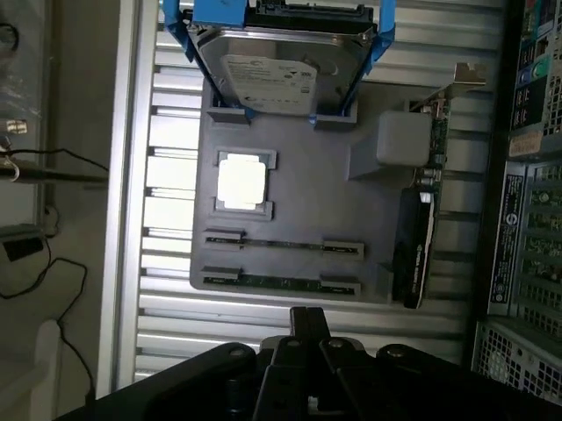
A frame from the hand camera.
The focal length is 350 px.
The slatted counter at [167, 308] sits thirty-four centimetres from the camera.
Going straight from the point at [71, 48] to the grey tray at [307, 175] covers one hundred twenty-one centimetres.
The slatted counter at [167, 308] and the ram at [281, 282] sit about twelve centimetres from each other.
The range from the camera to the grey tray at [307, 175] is thirty-three centimetres.
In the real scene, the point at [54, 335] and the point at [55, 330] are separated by two centimetres, point to point.
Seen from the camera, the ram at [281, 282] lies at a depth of thirty-three centimetres.
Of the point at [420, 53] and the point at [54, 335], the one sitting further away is the point at [54, 335].
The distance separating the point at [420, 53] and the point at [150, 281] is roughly thirty-four centimetres.
